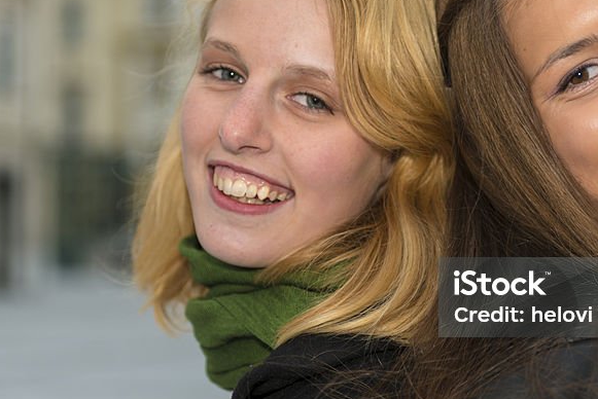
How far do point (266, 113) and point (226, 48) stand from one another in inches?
5.0

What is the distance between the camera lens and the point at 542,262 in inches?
54.1

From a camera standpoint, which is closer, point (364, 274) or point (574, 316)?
point (574, 316)

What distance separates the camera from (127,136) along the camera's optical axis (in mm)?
47234

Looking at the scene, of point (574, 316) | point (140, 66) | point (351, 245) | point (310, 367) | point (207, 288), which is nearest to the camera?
point (574, 316)

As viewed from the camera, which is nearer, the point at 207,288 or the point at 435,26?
the point at 435,26

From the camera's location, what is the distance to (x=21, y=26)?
29.5 meters

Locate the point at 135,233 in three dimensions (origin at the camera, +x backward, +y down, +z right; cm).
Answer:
(-249, 7, -32)

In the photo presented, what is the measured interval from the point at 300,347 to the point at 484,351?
28cm

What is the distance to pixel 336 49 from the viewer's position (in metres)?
1.73

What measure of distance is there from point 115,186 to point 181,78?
123 feet

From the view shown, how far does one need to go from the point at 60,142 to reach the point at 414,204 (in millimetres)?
42569

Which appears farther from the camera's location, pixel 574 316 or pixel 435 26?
pixel 435 26

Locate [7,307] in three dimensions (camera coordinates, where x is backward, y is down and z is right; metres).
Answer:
(-24.94, 2.11, -5.66)

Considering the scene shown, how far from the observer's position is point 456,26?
1623 millimetres

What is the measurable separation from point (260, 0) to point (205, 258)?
1.25ft

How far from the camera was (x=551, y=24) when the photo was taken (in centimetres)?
152

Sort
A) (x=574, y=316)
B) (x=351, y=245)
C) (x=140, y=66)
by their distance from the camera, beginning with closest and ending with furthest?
1. (x=574, y=316)
2. (x=351, y=245)
3. (x=140, y=66)

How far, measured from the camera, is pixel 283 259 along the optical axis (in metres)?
1.72

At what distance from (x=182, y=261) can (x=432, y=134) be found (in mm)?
683

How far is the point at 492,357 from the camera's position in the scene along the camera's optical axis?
1.26 m

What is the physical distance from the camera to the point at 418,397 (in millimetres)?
1315

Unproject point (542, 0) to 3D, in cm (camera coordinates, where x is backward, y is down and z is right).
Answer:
(-152, -24, 29)
